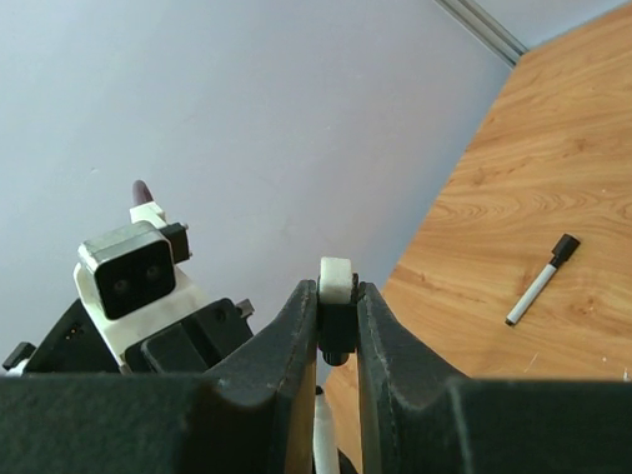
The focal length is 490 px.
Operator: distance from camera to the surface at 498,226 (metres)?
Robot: 0.59m, roughly.
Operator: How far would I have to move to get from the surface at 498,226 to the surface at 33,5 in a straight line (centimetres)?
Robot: About 72cm, straight-line.
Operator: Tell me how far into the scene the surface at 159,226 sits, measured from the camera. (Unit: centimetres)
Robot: Roughly 28cm.
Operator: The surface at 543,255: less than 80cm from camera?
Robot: yes
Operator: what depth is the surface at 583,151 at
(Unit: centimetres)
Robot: Around 52cm.
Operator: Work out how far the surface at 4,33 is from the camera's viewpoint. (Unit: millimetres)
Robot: The depth is 706mm.
